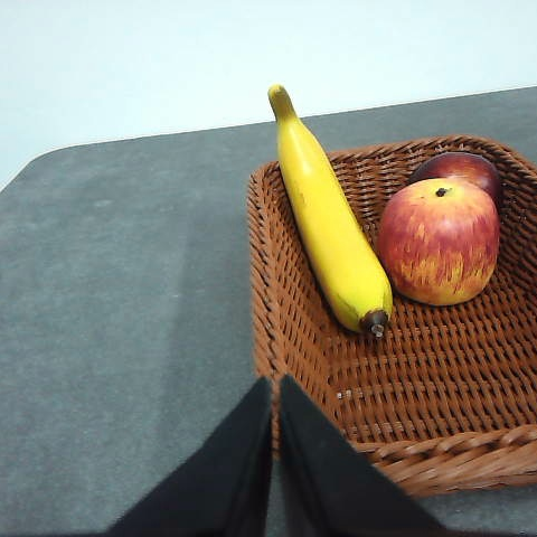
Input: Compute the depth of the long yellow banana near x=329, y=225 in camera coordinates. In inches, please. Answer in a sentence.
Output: The estimated depth of the long yellow banana near x=329, y=225 from the camera is 12.6 inches.
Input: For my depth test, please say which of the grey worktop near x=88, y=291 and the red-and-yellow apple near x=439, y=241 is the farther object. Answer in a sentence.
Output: Of the grey worktop near x=88, y=291 and the red-and-yellow apple near x=439, y=241, the one farther from the camera is the grey worktop.
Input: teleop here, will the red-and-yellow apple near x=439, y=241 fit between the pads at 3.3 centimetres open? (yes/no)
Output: no
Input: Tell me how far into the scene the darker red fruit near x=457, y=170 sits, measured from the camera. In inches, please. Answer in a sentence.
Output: The distance between the lens and the darker red fruit near x=457, y=170 is 13.0 inches.
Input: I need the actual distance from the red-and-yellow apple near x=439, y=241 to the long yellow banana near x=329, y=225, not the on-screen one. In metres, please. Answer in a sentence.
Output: The actual distance between the red-and-yellow apple near x=439, y=241 and the long yellow banana near x=329, y=225 is close to 0.070 metres.
